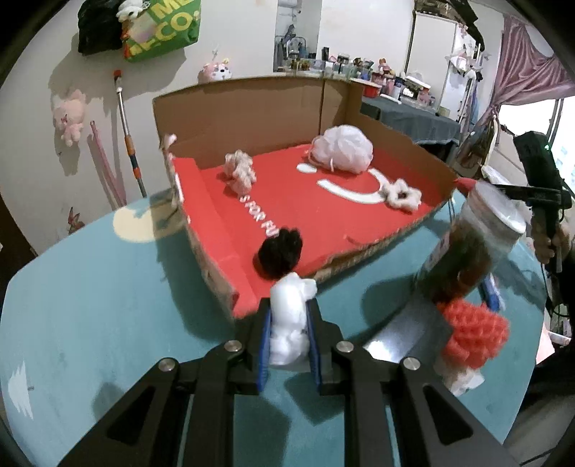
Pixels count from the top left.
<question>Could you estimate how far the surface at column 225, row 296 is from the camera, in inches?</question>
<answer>5</answer>
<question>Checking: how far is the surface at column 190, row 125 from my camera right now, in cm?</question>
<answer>25</answer>
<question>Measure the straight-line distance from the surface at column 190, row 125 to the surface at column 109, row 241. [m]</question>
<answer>0.19</answer>
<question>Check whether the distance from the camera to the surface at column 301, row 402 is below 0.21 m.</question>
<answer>Yes.</answer>
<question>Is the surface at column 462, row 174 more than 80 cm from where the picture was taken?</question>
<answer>Yes.</answer>
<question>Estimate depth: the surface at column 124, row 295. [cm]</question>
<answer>17</answer>
